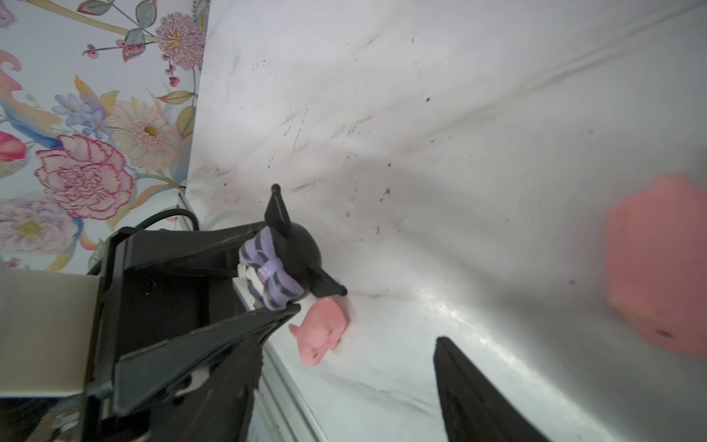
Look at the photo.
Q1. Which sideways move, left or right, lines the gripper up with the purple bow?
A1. Left.

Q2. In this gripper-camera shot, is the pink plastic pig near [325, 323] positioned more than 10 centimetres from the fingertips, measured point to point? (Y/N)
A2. N.

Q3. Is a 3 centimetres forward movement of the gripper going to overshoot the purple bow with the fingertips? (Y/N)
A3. Y.

